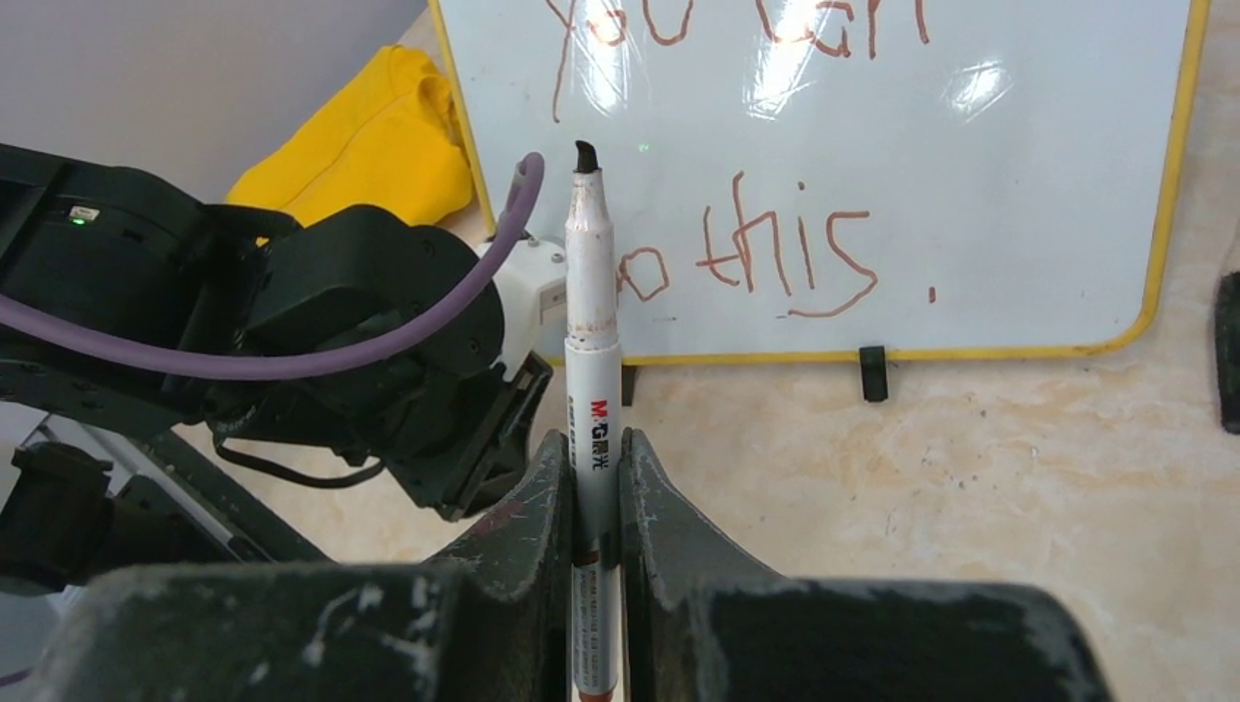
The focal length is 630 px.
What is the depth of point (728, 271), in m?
0.357
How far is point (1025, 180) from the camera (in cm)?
29.1
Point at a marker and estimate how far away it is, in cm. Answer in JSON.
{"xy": [591, 342], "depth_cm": 11.0}
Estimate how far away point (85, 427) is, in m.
0.634
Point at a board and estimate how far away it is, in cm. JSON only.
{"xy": [889, 161], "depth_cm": 30.6}
